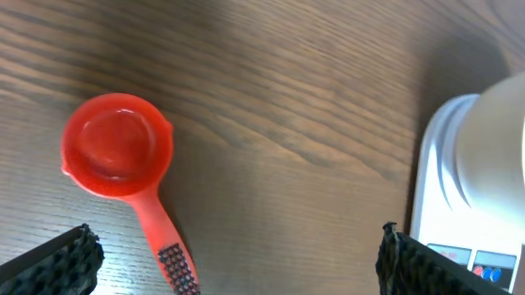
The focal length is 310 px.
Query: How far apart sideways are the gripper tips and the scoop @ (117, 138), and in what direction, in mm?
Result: Left: 85 mm
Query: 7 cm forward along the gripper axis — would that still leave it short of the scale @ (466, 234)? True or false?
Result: True
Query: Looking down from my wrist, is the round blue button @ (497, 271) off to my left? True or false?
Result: False
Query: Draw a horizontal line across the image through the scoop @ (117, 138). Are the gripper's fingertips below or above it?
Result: Below
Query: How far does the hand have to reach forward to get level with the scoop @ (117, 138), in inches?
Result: 4.7 in
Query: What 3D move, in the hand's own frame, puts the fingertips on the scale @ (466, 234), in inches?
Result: Right: 8.9 in, down: 5.8 in and forward: 6.4 in
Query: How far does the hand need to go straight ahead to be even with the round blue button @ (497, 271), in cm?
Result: 15.8 cm
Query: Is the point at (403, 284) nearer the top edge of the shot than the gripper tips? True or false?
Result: False
